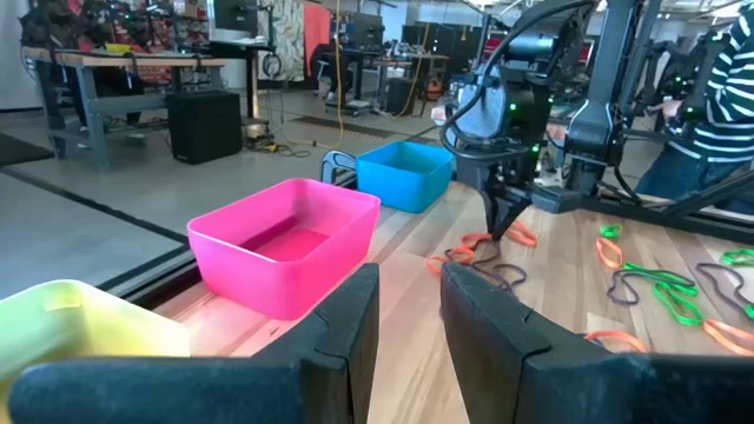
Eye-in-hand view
Input: Please say whether the yellow basket at (66,322) lies to the right of the robot's hand.
Output: no
Input: In this image, how far are the gripper's fingertips from the pink basket at (278,245) (millimetres)? A rough figure will do. Just the number.
Output: 370
Input: I'd like the distance from the camera to the yellow basket at (66,322). [millimetres] A rough figure will do. Just the number.
Output: 251
Input: Do the fingers need to come up or go down in the wrist cam's view to aim at the yellow basket at (66,322)?
Output: down
